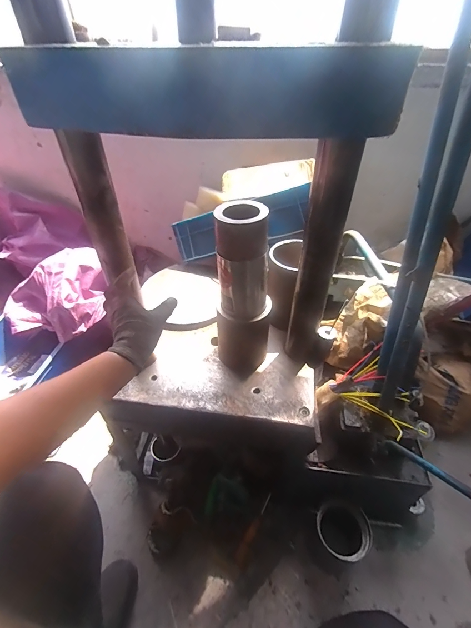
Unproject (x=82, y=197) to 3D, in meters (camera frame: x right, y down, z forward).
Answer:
(-0.256, -0.195, 0.518)

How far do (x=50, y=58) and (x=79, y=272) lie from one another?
58.0 centimetres

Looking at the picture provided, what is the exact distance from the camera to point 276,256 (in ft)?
2.376

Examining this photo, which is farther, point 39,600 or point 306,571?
point 306,571

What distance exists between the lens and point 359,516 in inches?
28.34

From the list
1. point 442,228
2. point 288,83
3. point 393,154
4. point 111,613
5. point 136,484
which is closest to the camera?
point 288,83

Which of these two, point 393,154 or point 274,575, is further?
point 393,154

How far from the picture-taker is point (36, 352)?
1.100m

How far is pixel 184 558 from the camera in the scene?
78.0cm

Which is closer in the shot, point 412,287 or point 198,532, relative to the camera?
point 412,287

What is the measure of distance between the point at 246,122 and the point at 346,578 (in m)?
0.976

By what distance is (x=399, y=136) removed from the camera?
3.274 ft

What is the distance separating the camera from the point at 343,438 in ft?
2.239

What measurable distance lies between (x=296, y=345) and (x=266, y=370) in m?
0.089

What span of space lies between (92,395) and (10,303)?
0.808 m

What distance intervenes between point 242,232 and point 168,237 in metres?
0.787

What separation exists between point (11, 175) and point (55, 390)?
1176 mm

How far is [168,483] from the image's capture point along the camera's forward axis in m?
0.841

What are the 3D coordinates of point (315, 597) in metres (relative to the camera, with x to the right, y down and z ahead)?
(0.191, 0.677, 0.740)

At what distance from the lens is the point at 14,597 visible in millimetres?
403

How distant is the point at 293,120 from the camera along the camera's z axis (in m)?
0.367

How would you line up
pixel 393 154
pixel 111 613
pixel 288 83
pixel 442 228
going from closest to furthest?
1. pixel 288 83
2. pixel 442 228
3. pixel 111 613
4. pixel 393 154

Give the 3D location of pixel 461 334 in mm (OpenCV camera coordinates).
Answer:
(712, 66, 976)
